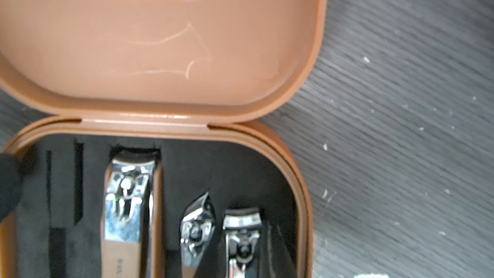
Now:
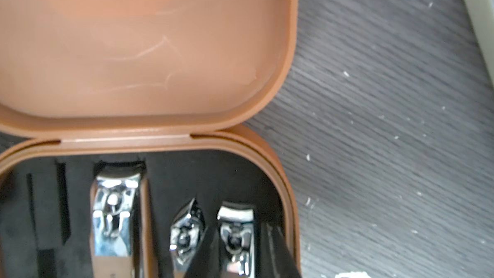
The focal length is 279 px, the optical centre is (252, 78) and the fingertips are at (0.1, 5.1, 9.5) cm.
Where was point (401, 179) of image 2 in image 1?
[427, 175]
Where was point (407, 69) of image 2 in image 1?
[433, 56]
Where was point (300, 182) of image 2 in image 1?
[316, 173]
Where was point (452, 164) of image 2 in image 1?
[485, 160]
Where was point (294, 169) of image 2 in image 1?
[310, 159]
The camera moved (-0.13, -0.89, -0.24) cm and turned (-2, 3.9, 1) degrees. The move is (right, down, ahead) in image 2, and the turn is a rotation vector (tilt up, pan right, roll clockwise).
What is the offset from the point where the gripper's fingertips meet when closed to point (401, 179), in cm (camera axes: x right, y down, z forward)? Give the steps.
Match in image 1: (427, 175)
Lens distortion: small
Without the rotation = (427, 175) rotated by (2, -3.9, -1) degrees = (401, 158)
Parallax in y = 158 − 179 = -21 px
Pixels from centre = 158 − 78 = 80 px
Depth = (focal length × move down − pixels from centre × move ahead) / parallax = (279 × (-0.89) − 80 × (-0.24)) / (-21) = (-248.31 − (-19.2)) / (-21) = -229.11 / (-21) = 10.9 cm
Right of the camera ≈ 5.9 cm
Down from the camera ≈ 3.7 cm
From the fingertips = (right, down, depth) − fingertips = (5.9, 3.7, 10.9) − (0.1, 5.1, 9.5) = (5.8, -1.4, 1.4) cm
Between the fingers? no
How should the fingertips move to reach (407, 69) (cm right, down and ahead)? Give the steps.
Match in image 1: (433, 56)
Lens distortion: small
Without the rotation = (433, 56) rotated by (2, -3.9, -1) degrees = (407, 44)
Parallax in y = 44 − 69 = -25 px
Pixels from centre = 44 − 78 = -34 px
Depth = (focal length × move down − pixels from centre × move ahead) / parallax = (279 × (-0.89) − (-34) × (-0.24)) / (-25) = (-248.31 − 8.16) / (-25) = -256.47 / (-25) = 10.3 cm
Right of the camera = (x − centre x) × depth / focal length = (407 − 252) × 10.3 / 279 = 5.7 cm
Down from the camera = (y − centre y) × depth / focal length = (69 − 78) × 10.3 / 279 = -0.3 cm
From the fingertips = (right, down, depth) − fingertips = (5.7, -0.3, 10.3) − (0.1, 5.1, 9.5) = (5.6, -5.4, 0.8) cm
Between the fingers? no
